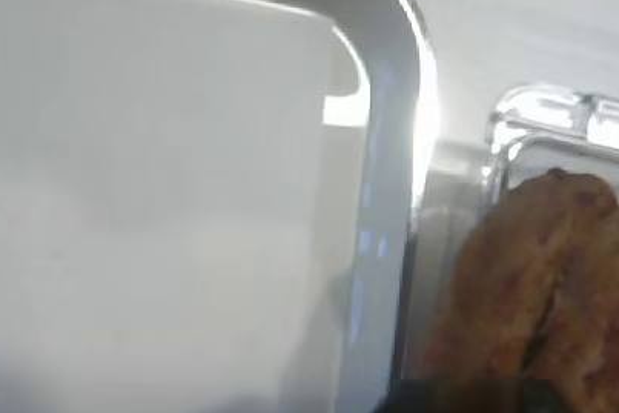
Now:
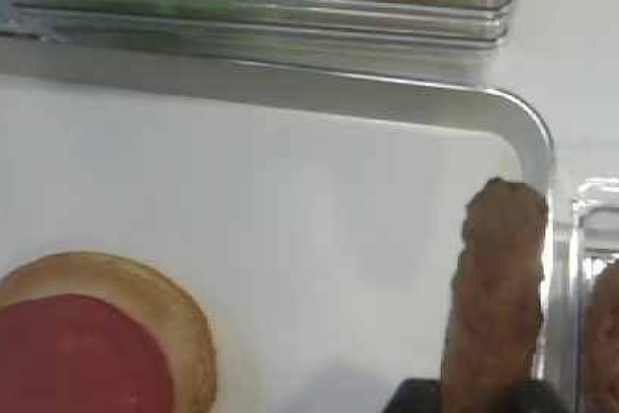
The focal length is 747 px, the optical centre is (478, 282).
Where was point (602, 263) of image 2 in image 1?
hidden
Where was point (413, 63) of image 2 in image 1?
out of view
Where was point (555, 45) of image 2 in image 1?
out of view
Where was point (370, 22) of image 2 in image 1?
out of view
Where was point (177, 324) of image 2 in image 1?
out of view
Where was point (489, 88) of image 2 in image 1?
out of view
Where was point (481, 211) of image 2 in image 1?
moved
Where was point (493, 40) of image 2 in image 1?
out of view
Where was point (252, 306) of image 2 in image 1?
out of view
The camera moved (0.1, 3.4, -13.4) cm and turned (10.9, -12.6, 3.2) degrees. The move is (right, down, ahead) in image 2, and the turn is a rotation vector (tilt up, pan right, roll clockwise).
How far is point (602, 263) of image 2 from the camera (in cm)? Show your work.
In image 1: hidden, so can't triangulate
Depth by eye ≈ 32.1 cm
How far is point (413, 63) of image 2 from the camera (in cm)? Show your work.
In image 1: out of view, so can't triangulate
Depth by eye ≈ 30.2 cm
